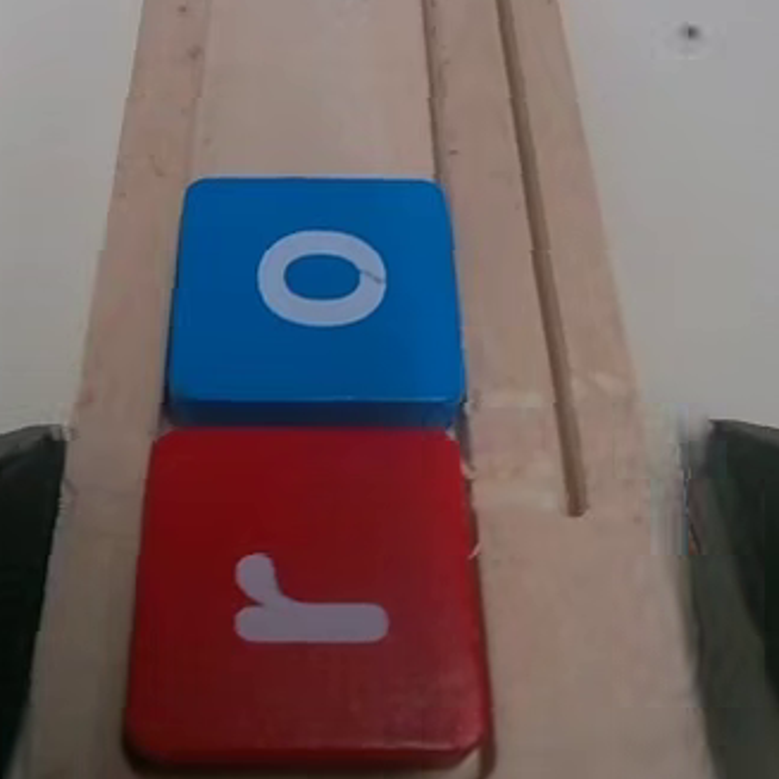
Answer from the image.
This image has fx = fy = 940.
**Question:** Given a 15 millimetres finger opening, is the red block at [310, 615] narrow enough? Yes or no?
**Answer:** No

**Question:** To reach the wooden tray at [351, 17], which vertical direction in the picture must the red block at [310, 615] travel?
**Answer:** Up

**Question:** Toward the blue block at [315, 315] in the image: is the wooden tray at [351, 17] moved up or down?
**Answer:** Down

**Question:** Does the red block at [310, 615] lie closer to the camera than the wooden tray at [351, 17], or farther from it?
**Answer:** Closer

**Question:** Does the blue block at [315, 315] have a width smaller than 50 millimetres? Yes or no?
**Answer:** Yes

